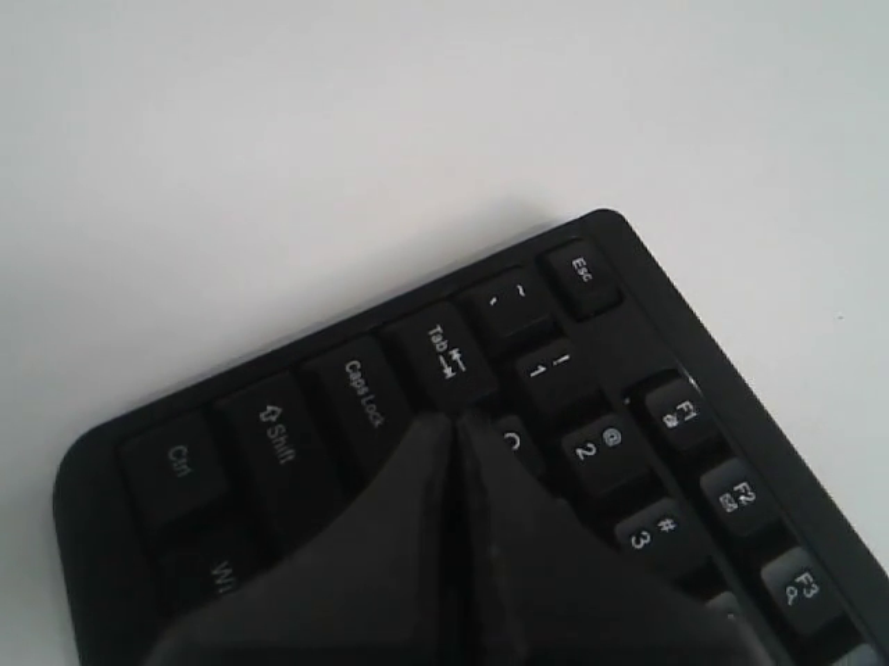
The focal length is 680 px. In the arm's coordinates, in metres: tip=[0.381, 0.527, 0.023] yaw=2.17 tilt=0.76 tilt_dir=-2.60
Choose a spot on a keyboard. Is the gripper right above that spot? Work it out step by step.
Keyboard: pixel (566, 336)
Where the gripper would land: (438, 518)
Error right in the picture ≈ 0.026 m
Error up in the picture ≈ 0.037 m
Picture right, in the arm's axes = (cos(yaw), sin(yaw)) = (cos(2.17), sin(2.17)) = (-0.564, 0.826)
Picture up, in the arm's axes = (-sin(yaw), cos(yaw)) = (-0.826, -0.564)
Move = error right × picture right + error up × picture up = 0.026 × (-0.564, 0.826) + 0.037 × (-0.826, -0.564) = (-0.045, 0.001) m
Target = tip + move = (0.381, 0.527) + (-0.045, 0.001) = (0.336, 0.528) m
Length of the move = √((-0.045)² + 0.001²) = 0.045 m
Lined up (within 0.02 m)? 0.045 ≥ 0.02, so no
